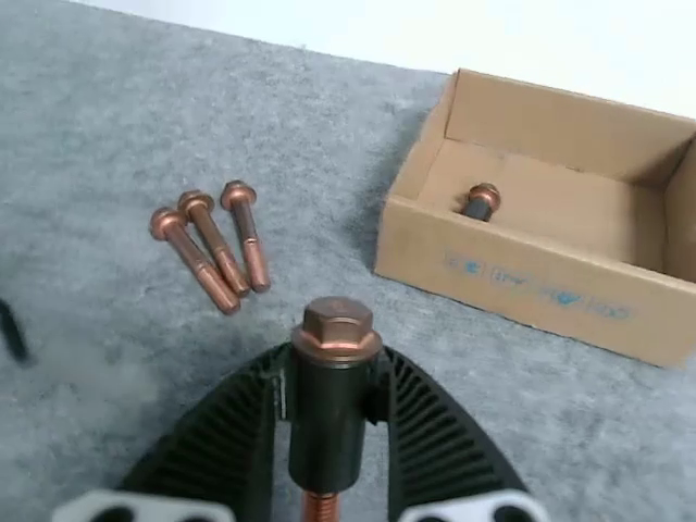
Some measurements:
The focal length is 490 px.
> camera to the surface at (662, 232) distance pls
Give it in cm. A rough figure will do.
Close to 30 cm.
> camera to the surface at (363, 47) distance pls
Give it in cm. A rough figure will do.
Close to 44 cm.
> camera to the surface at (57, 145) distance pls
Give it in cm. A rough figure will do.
Close to 33 cm.
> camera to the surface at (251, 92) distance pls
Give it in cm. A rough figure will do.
Close to 40 cm.
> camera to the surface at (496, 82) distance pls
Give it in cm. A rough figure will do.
Close to 32 cm.
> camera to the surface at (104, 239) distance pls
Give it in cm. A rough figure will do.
Close to 27 cm.
